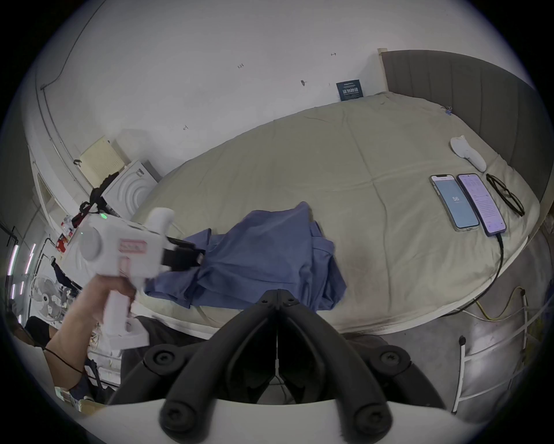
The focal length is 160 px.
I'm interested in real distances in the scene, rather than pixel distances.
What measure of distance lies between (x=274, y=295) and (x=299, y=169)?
1.277 ft

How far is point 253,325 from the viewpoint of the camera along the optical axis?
6.7 cm

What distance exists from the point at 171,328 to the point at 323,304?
0.421 meters

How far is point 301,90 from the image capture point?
88.2 centimetres

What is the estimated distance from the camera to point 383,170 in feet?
1.019

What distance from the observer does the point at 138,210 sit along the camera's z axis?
979 millimetres

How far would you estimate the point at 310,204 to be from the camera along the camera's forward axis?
1.094 feet

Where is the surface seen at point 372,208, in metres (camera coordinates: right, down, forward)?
(0.175, -0.024, 0.267)

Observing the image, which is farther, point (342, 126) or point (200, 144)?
point (200, 144)

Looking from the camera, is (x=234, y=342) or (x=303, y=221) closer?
(x=234, y=342)

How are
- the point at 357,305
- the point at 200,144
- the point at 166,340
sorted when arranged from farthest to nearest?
the point at 200,144, the point at 166,340, the point at 357,305

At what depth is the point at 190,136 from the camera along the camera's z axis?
1.145 metres

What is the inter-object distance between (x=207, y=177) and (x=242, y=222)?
0.450 meters

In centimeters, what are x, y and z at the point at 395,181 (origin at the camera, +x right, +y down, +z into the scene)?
(25.0, -8.7, 28.1)

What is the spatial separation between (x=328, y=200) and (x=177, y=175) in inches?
43.30

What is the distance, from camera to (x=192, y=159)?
3.782 ft

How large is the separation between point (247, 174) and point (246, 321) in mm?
506

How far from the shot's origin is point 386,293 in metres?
0.177

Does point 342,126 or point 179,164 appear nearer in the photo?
point 342,126

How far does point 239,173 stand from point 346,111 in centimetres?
57.7

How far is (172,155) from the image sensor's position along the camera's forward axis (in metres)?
1.282

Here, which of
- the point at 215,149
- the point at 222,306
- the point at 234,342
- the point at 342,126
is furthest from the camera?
the point at 215,149

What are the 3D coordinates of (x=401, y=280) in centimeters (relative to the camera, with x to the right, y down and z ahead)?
(17.4, 8.1, 17.6)
